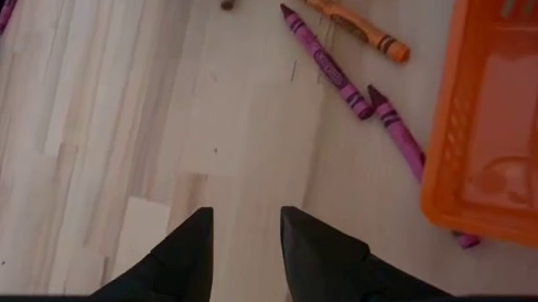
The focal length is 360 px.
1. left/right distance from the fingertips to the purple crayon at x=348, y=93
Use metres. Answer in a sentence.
The TCP must translate sideways to align with the purple crayon at x=348, y=93, by 0.060 metres to the right.
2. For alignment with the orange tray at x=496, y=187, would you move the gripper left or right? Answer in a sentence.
For alignment with the orange tray at x=496, y=187, the direction of travel is right.
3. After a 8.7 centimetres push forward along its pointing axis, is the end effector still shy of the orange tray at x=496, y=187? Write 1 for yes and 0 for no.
0
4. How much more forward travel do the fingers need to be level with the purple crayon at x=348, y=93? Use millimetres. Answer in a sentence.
Along the tool axis, the purple crayon at x=348, y=93 sits beyond the tool tip by 102 millimetres.
